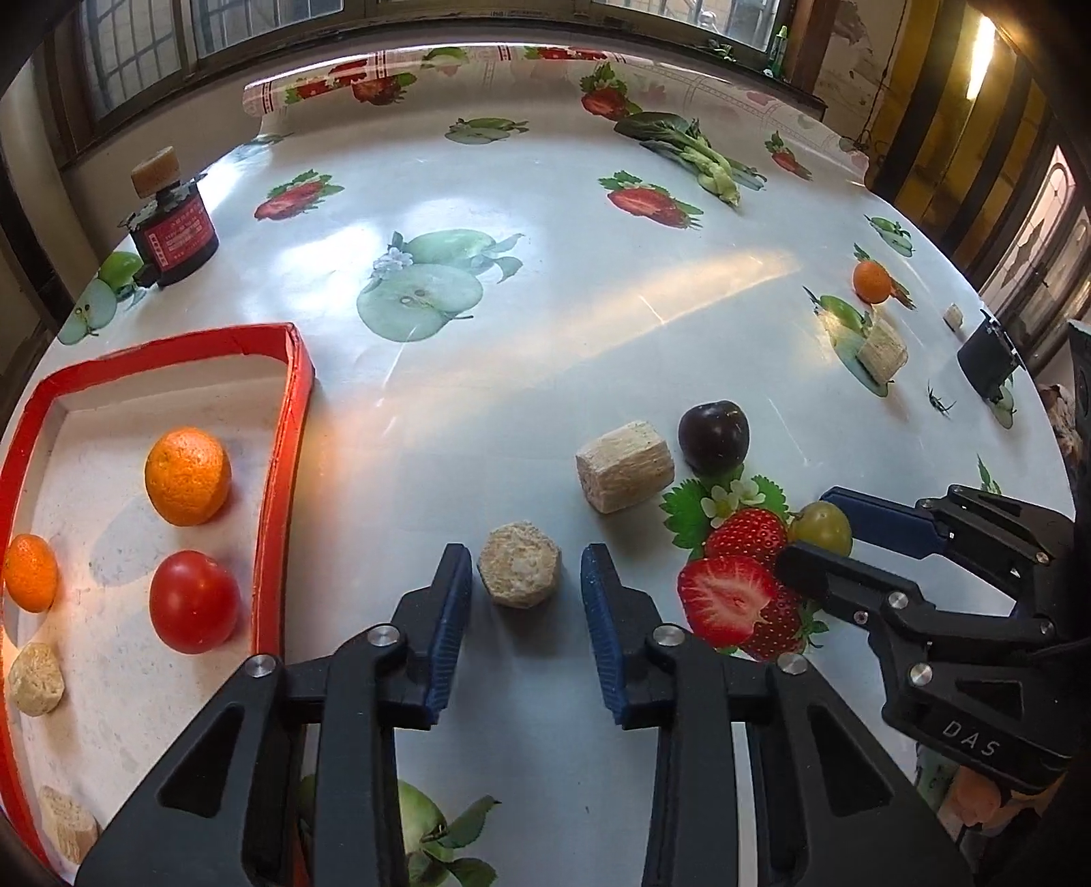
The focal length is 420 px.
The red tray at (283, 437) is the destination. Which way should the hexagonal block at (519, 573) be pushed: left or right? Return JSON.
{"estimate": "left"}
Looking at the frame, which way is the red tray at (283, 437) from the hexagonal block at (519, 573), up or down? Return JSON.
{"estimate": "up"}
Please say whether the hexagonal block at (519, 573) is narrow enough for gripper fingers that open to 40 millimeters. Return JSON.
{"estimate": true}
